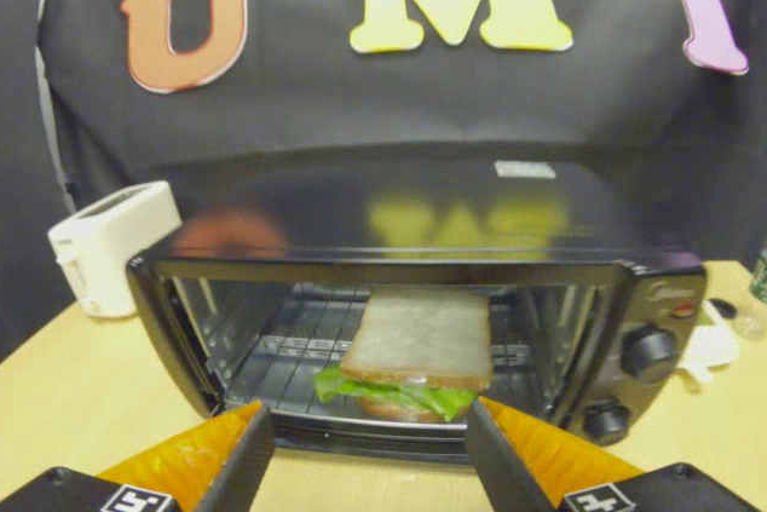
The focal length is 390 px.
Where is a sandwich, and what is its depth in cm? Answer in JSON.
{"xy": [413, 369], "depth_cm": 27.8}
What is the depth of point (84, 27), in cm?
49.1
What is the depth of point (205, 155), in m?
0.605
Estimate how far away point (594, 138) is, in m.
0.510
